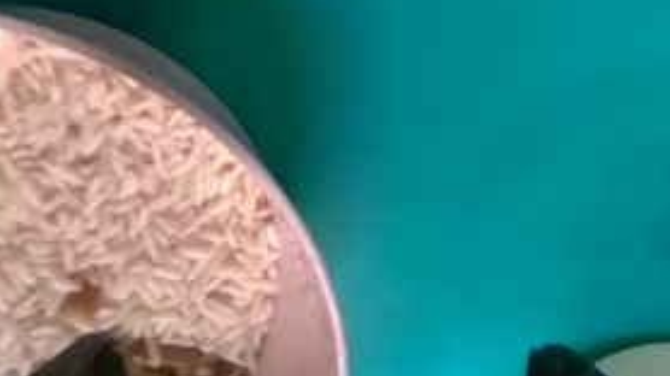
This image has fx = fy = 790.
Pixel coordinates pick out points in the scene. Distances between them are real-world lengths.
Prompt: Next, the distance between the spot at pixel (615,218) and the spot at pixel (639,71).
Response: 0.034 m

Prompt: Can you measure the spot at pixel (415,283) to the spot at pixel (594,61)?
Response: 0.061 m

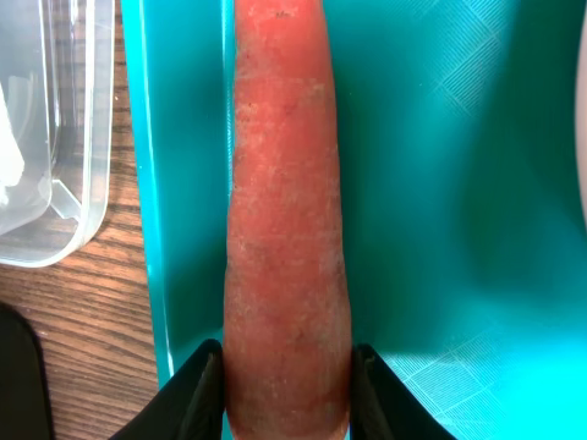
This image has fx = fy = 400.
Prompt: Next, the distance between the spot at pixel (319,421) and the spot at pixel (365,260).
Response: 0.037 m

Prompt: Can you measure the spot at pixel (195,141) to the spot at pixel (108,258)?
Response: 0.050 m

